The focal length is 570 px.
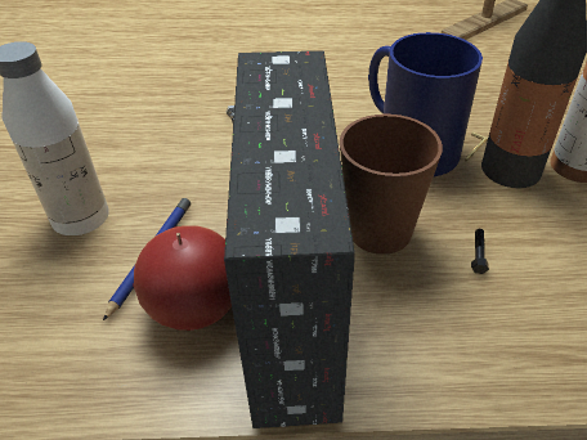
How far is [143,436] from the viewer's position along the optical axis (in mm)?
381

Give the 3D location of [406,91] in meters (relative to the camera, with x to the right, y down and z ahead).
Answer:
(0.102, -0.115, 0.508)

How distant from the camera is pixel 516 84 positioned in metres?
0.483

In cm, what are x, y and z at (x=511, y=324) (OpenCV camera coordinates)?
(17.0, 8.2, 43.4)

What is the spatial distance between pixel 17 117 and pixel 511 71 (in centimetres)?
40.1

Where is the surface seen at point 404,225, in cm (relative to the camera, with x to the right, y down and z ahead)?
(9.2, 0.5, 46.4)

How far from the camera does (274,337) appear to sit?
0.308 metres

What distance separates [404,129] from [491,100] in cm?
24.3

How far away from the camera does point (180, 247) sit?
0.403 meters

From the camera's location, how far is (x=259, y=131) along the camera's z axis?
33.2cm

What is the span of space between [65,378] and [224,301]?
126 mm

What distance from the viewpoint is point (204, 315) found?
40.5 cm

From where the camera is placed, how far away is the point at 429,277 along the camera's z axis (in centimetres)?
47.0

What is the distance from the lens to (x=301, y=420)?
376 mm

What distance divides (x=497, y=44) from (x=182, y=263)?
1.874 ft

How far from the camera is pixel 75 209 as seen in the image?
1.632ft
